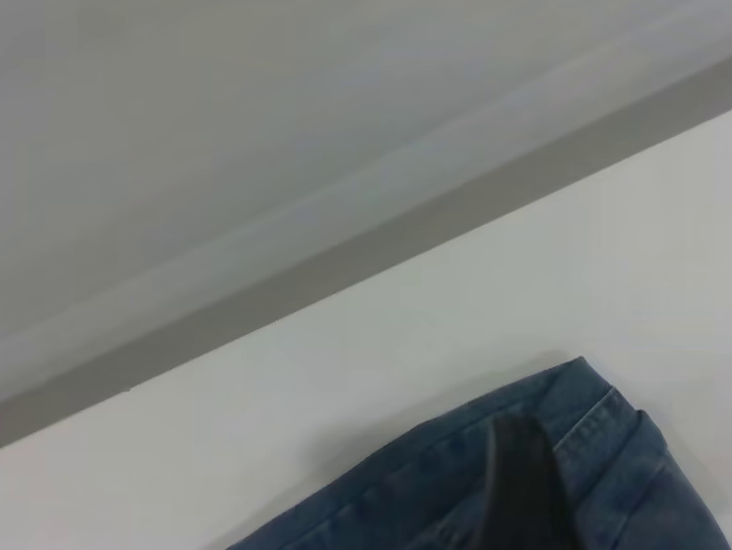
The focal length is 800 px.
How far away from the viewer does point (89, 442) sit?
19.84 inches

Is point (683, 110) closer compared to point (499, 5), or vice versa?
point (499, 5)

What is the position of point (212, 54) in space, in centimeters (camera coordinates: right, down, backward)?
(-7.0, -10.1, -37.3)

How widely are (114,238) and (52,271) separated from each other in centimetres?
3.8

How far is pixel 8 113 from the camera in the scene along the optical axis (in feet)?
1.14

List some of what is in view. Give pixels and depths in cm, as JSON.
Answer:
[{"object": "denim", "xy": [354, 534], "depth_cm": 47.1}]

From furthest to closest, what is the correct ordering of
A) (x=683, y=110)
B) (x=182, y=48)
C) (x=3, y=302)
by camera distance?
1. (x=683, y=110)
2. (x=3, y=302)
3. (x=182, y=48)

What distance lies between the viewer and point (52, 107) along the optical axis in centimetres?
35.7

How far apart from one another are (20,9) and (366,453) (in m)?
0.31

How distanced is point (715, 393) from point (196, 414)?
12.81 inches

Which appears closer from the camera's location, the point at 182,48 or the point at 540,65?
the point at 182,48

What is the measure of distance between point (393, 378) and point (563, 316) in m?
0.12

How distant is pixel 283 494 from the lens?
0.49 meters

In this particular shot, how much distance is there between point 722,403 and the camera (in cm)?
49.3

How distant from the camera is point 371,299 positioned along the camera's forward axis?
1.724 feet

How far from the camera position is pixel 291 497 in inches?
19.15

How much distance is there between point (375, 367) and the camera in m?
0.51

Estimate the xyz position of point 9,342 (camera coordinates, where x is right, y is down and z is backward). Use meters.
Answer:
(-0.216, 0.042, -0.495)
